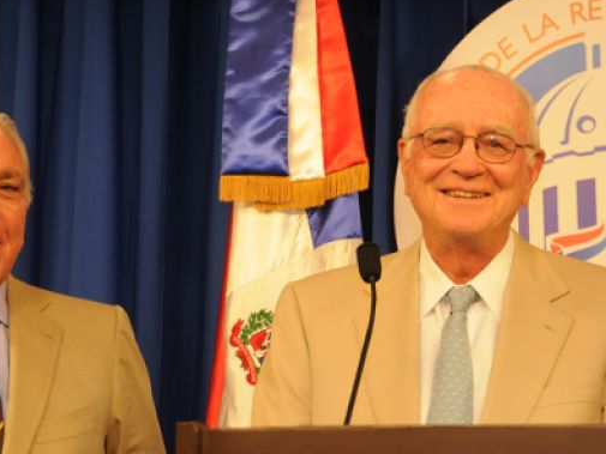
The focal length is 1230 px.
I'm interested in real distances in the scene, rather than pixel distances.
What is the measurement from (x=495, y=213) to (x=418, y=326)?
0.26 metres

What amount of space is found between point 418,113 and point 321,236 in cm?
83

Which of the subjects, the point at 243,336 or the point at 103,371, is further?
the point at 243,336

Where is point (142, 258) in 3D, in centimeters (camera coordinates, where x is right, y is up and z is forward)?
(-47, -9, 358)

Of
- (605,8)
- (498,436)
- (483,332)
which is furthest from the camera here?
(605,8)

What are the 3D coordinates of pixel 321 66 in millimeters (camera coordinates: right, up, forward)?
(48, 426, 3267)

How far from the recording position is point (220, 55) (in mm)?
3703

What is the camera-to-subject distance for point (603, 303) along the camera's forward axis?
230cm

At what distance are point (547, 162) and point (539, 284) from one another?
84cm

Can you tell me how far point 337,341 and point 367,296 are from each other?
13 cm

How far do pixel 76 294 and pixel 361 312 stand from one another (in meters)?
1.43

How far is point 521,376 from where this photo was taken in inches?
86.2

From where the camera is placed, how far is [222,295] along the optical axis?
3.34 m

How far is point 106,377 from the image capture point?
2450mm

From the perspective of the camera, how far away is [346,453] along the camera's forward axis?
1.31m

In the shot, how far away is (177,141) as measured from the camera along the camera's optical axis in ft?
12.2

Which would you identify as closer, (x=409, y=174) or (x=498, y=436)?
(x=498, y=436)

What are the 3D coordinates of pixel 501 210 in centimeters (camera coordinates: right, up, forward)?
(38, 3, 237)

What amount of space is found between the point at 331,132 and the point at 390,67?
0.35m

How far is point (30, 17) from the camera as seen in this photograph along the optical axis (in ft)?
12.2

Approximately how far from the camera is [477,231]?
2353mm

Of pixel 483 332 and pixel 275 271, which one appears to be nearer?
pixel 483 332

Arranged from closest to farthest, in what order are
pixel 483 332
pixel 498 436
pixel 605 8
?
pixel 498 436, pixel 483 332, pixel 605 8
